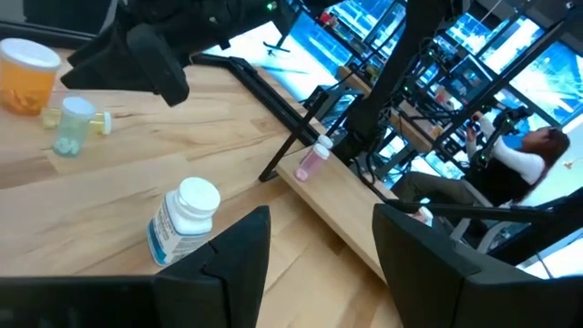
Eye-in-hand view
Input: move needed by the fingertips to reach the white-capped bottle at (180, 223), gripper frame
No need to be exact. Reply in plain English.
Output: 0.11 meters to the left, 0.08 meters down and 0.13 meters forward in the gripper frame.
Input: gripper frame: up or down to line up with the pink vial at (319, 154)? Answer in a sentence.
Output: To aim directly at the pink vial at (319, 154), the end effector must shift, in its own frame, down.
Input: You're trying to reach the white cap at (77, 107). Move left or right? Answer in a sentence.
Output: Pretty sure it's left.
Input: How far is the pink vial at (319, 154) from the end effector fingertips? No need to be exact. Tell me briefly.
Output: 0.34 meters, roughly.
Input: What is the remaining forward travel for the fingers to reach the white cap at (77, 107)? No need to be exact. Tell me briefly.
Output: Looks like 0.19 meters.
